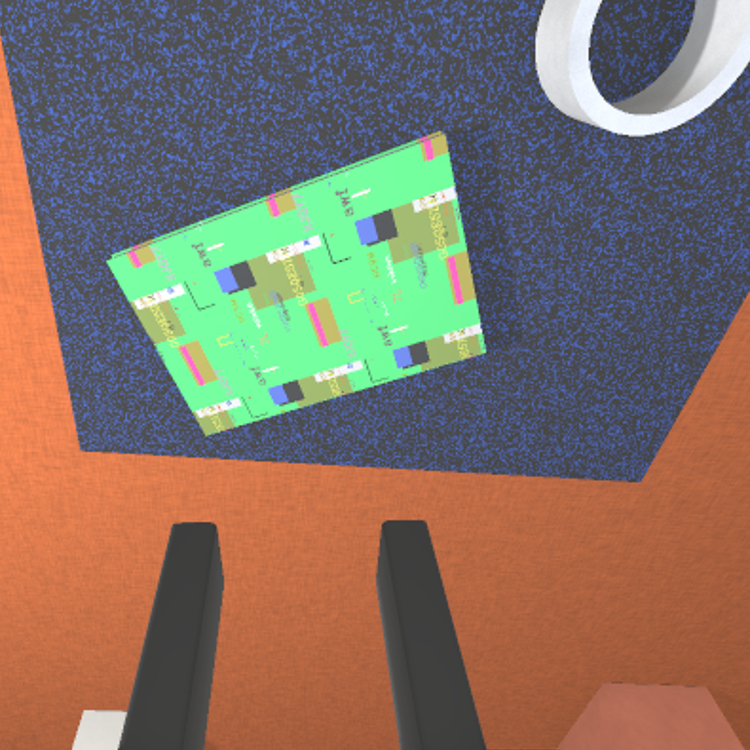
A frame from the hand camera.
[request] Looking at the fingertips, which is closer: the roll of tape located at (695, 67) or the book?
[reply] book
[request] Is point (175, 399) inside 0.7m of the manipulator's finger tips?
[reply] yes
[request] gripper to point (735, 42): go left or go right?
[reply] right
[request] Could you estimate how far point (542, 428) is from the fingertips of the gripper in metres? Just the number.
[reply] 0.394
